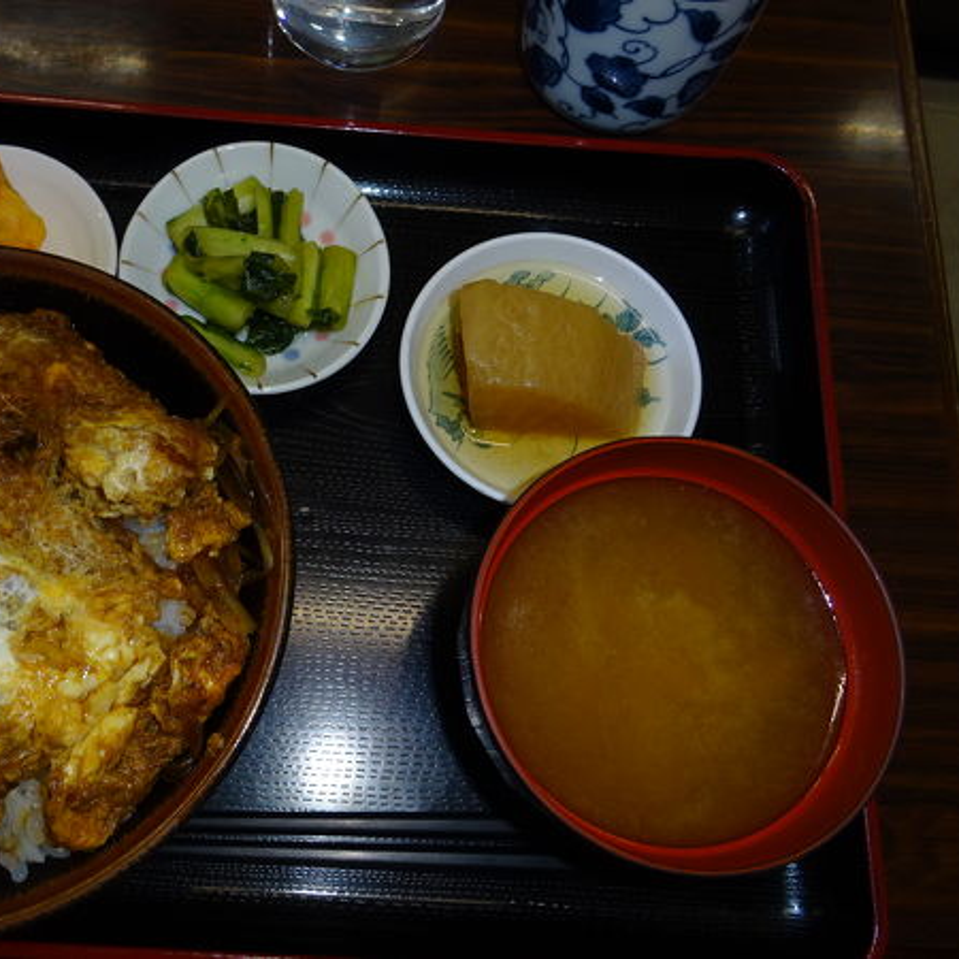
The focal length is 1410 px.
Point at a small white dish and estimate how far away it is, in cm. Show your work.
Location: (574, 284)
Edges: (403, 395), (680, 314)
Apparent size = √((680 - 403)² + (395 - 314)²) = 289 px
True size ≈ 9.2 cm
Distance = focal length · true size / apparent size = 1410 · 9.2 / 289 = 44.9 cm
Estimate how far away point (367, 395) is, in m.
0.446
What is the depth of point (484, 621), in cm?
37.6
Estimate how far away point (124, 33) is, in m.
0.480
